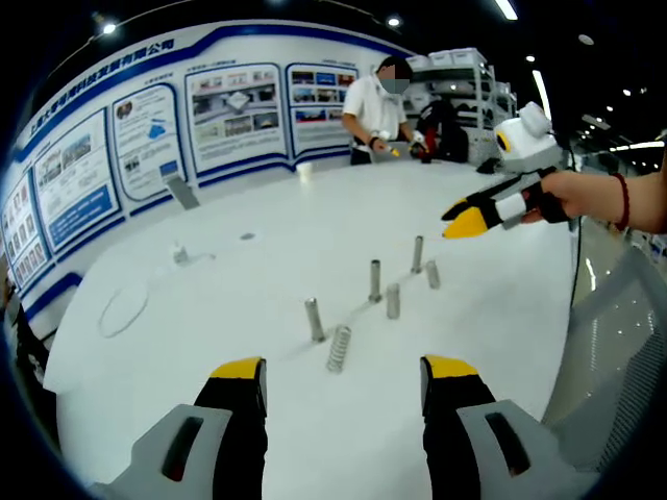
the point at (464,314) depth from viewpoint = 9.4 inches.
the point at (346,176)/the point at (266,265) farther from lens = The point at (346,176).
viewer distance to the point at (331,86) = 79.5 inches.
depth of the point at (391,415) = 5.9 inches.
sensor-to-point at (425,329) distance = 9.1 inches.
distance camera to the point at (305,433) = 5.5 inches.
